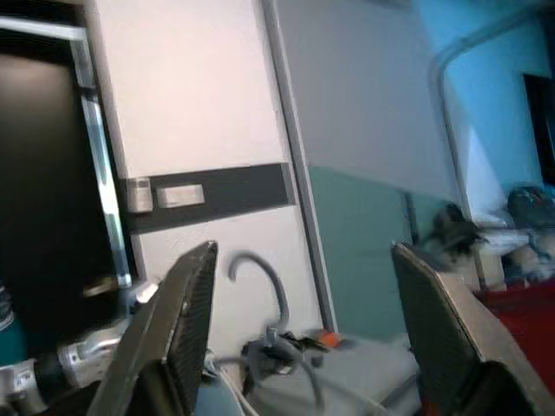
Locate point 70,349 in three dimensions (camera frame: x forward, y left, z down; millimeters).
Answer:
(394, 232, 164)

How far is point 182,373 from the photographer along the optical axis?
0.237ft

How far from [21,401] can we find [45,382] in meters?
0.02

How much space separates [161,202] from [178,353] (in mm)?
932

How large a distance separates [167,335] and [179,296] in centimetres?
1.3

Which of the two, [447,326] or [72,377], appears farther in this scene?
[72,377]

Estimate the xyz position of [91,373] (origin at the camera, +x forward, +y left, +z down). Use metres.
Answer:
(0.389, 0.206, 0.188)

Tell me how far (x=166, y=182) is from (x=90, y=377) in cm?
63.7

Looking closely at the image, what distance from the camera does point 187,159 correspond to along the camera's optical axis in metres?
1.01

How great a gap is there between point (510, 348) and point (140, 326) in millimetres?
75

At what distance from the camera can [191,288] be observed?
0.09 meters

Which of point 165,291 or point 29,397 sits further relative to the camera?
point 29,397

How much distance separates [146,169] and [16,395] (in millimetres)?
655

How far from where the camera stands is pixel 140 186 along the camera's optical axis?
3.016 ft

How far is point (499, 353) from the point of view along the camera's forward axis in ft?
0.22

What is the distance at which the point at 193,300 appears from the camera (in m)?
0.08

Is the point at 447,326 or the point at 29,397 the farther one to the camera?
the point at 29,397

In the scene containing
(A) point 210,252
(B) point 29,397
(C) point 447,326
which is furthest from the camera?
(B) point 29,397

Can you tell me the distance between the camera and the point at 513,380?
6.6 centimetres

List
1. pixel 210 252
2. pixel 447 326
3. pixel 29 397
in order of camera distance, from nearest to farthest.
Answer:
1. pixel 447 326
2. pixel 210 252
3. pixel 29 397

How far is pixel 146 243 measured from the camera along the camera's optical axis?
921mm

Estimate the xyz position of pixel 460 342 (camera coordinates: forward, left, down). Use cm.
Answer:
(7.1, -3.7, 2.8)

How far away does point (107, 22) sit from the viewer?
0.94 meters
